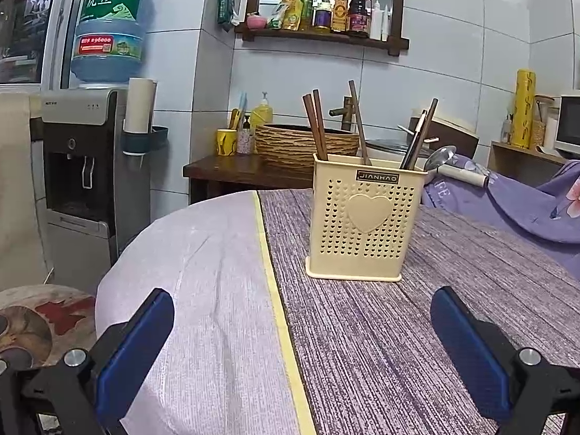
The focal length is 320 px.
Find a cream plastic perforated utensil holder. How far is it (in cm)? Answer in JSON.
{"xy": [366, 206], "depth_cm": 38.3}
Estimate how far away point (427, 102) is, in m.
1.346
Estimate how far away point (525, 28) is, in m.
1.183
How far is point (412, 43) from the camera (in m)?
1.281
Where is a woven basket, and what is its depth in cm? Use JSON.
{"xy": [281, 145], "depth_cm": 103.2}
